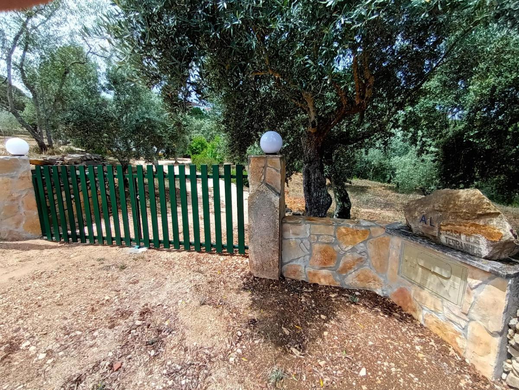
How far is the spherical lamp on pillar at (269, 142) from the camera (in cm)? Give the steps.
Opposite edges: (271, 130), (271, 154)
True span ≈ 25.0 cm
Span in pixels = 154 − 130 = 24 px
Focal length ≈ 230 px
Distance from the camera = focal length × true span / span in pixels = 230 × 25.0 / 24 = 239.6 cm
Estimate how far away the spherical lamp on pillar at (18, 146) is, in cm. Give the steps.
Opposite edges: (5, 146), (29, 146)
True span ≈ 39.2 cm
Span in pixels = 29 − 5 = 24 px
Distance from the camera = focal length × true span / span in pixels = 230 × 39.2 / 24 = 375.7 cm
